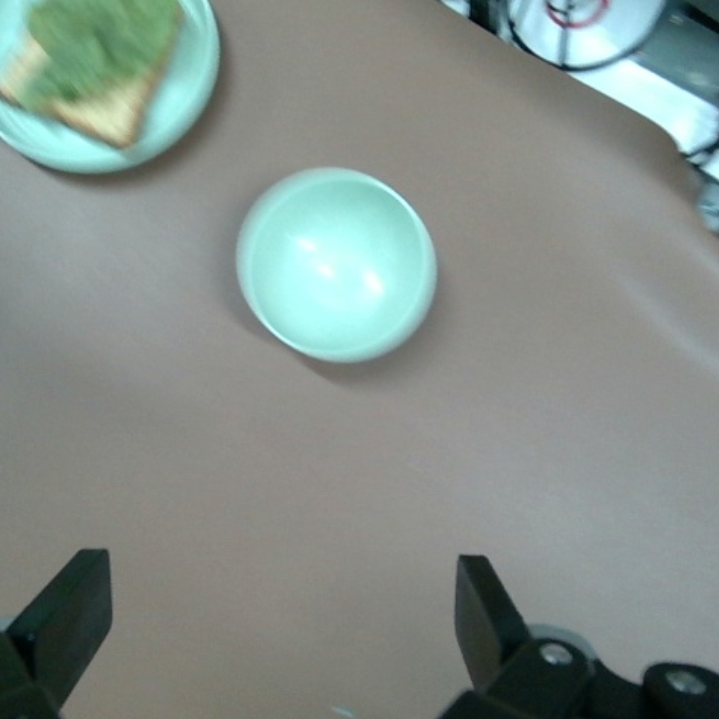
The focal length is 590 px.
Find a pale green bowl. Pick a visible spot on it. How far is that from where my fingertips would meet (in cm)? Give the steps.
Where the fingertips would meet: pixel (284, 585), depth ≈ 16.4 cm
Pale green bowl: pixel (338, 264), depth ≈ 45.6 cm
Ahead = object depth - fingertip depth = 45.6 - 16.4 = 29.2 cm
Right of the fingertips ≈ 2.4 cm
Down from the fingertips ≈ -14.0 cm
Distance = √(ahead² + right² + down²) = √(29.2² + 2.4² + (-14.0)²) = 32.5 cm
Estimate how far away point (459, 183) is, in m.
0.476
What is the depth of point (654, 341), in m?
0.470
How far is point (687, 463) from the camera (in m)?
0.463
